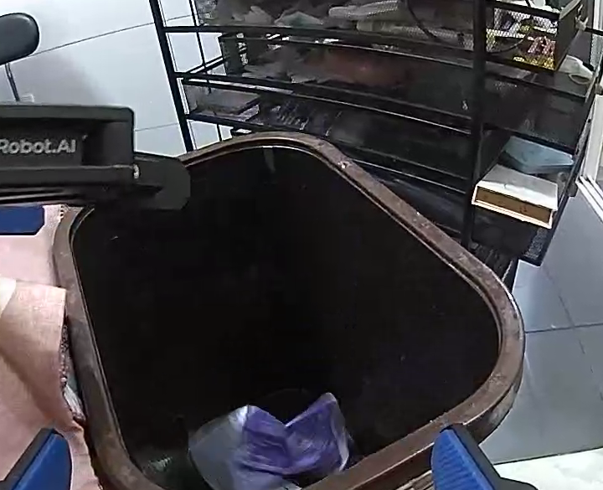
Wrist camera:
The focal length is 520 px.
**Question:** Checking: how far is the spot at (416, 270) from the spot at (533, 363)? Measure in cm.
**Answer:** 79.6 centimeters

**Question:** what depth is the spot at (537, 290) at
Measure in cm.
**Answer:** I'd estimate 111.7 centimeters.

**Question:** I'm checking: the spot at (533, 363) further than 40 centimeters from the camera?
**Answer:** yep

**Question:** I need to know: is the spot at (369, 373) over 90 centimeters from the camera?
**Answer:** nope

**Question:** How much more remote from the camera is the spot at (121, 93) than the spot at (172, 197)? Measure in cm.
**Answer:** About 113.3 centimeters further away.

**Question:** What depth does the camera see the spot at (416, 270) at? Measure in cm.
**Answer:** Maybe 30.8 centimeters.

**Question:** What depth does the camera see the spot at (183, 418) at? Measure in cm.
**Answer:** It's about 50.4 centimeters away.

